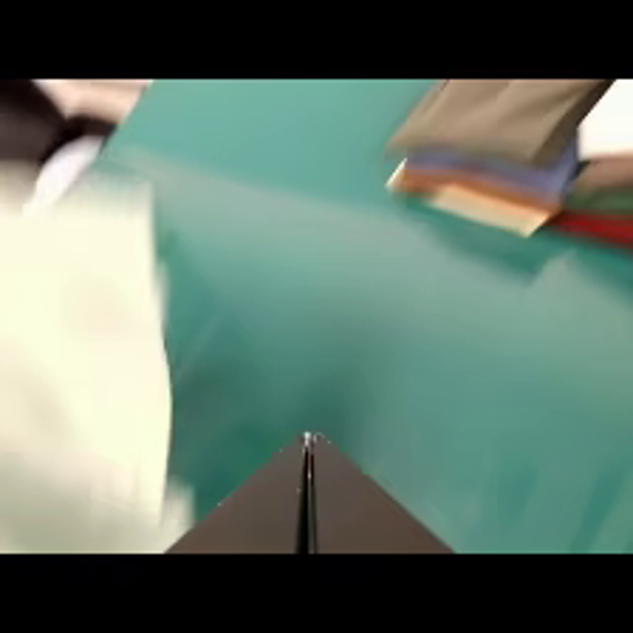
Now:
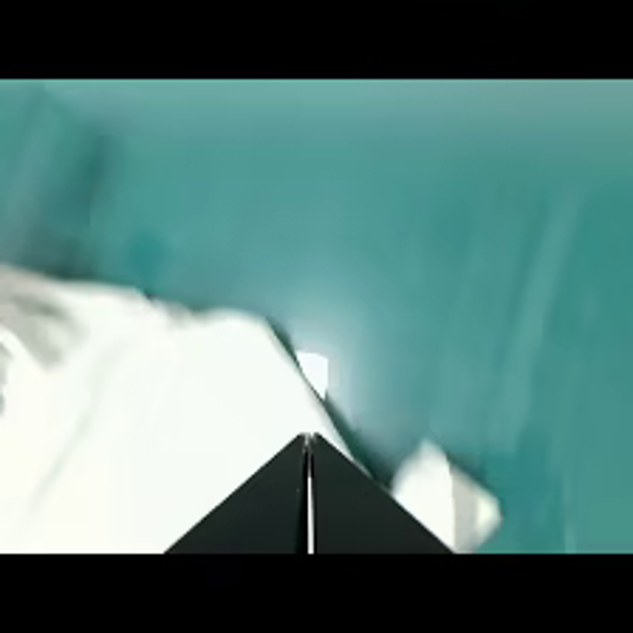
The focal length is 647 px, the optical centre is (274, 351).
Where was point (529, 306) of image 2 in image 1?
out of view
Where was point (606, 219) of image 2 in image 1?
out of view
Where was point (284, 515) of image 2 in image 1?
on the gripper
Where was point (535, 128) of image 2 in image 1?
out of view
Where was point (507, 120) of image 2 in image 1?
out of view
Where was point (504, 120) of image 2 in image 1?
out of view
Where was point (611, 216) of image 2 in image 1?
out of view
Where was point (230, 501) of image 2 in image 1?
on the gripper
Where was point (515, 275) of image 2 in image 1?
out of view
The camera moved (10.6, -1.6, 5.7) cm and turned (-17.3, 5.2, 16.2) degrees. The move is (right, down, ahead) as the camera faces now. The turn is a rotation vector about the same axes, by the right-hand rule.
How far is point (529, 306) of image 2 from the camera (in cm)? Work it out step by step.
Match in image 1: out of view, so can't triangulate
Depth: about 46.4 cm
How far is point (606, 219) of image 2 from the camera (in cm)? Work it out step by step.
Match in image 1: out of view, so can't triangulate
Depth: about 45.8 cm
